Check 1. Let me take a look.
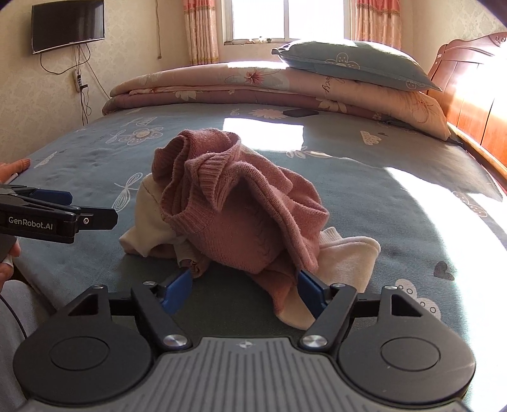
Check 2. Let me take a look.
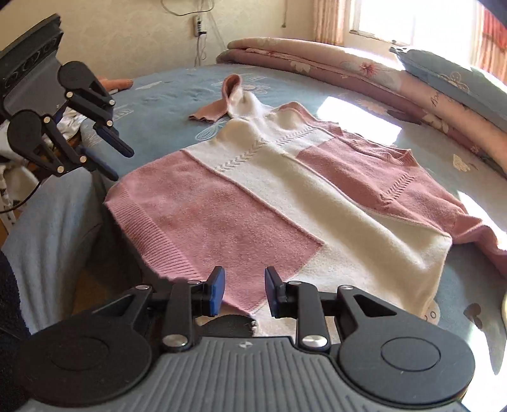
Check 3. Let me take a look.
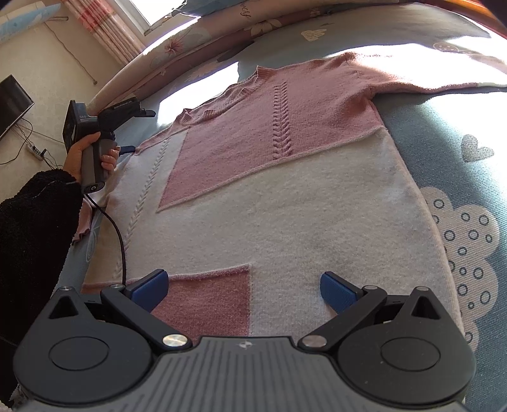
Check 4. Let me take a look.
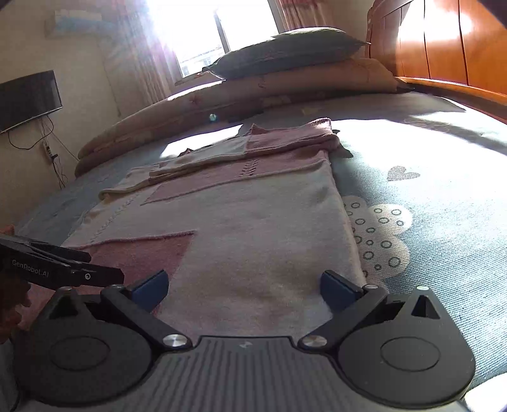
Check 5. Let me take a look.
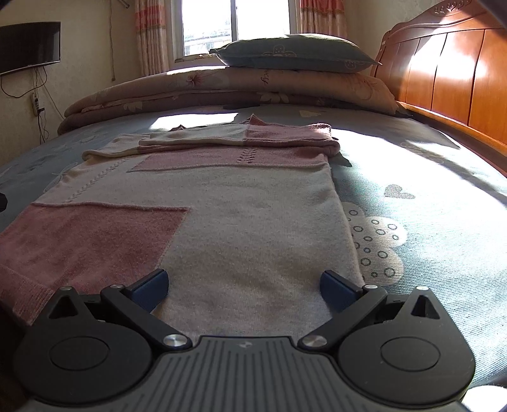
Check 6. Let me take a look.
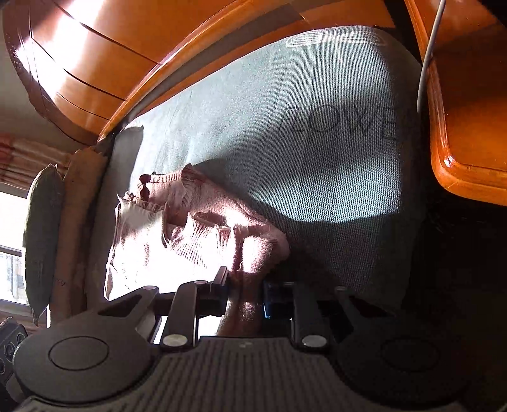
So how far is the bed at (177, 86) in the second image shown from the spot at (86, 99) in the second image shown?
29 inches.
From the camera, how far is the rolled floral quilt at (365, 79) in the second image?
33 inches.
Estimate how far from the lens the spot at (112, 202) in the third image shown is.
15 inches.
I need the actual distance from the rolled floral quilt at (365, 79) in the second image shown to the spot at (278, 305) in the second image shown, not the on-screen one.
44 inches.
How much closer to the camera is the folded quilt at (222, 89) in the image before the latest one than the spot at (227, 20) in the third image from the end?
42 inches.
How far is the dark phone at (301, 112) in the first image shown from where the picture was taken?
34 inches.
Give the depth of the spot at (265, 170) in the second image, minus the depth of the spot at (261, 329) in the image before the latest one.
9 inches.
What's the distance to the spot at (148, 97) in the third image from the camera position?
37 inches.
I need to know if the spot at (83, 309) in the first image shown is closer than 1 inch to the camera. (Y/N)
N.
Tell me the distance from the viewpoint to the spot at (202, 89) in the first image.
42 inches.
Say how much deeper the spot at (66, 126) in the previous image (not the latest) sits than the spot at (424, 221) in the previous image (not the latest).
38 inches.
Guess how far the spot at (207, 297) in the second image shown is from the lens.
4 inches.
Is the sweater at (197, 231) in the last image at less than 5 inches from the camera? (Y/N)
N.
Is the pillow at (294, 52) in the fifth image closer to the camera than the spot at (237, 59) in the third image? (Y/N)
N.
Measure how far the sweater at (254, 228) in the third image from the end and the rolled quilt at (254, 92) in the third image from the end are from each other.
35 inches.
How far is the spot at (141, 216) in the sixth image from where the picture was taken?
13 inches.
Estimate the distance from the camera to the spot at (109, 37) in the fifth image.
72 inches.
